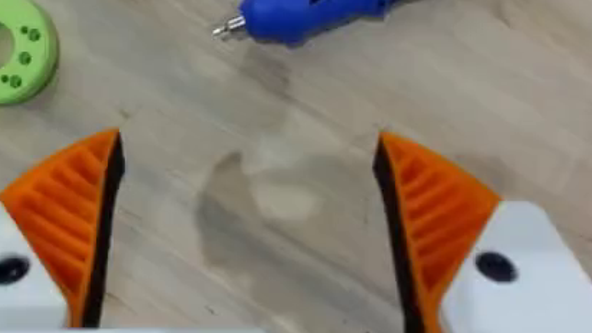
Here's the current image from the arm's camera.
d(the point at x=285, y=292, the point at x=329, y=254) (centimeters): 4.5
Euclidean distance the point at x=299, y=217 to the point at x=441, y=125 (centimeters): 12.9
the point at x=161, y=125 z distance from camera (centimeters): 40.4
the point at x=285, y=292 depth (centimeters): 41.4
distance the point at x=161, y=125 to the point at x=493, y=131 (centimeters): 25.4
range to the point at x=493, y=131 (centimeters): 41.5
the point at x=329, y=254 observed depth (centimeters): 41.5
